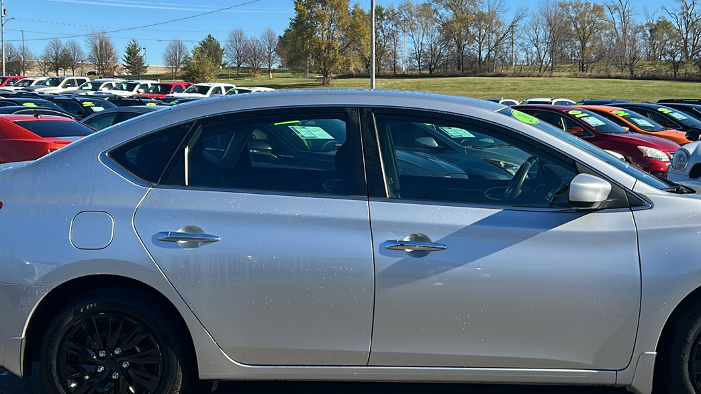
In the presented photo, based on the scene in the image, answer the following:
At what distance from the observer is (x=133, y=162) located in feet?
13.7

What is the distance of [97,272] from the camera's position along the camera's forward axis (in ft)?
13.2

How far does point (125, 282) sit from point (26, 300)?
0.47m

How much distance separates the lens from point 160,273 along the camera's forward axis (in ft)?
13.0

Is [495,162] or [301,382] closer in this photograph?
[495,162]

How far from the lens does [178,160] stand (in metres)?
4.17

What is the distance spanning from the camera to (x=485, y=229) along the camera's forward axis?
384cm

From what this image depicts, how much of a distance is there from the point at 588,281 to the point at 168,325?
201 cm

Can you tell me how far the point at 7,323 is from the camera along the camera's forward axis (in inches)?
162

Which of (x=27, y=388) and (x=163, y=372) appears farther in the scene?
(x=27, y=388)

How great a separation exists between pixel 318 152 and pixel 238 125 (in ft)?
1.44

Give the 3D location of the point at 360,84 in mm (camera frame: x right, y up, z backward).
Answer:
(888, 9883, -73808)

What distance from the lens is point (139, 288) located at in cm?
410

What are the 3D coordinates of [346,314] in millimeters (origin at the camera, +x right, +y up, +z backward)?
(-17, -554, -3901)

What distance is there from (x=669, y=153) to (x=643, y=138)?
517 mm

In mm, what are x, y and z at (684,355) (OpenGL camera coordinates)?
(1592, -754, -3860)

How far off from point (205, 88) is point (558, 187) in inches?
1576

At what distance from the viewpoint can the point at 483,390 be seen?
15.3 feet

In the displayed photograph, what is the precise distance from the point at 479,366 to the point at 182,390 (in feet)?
4.81

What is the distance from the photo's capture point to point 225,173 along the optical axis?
4.13m
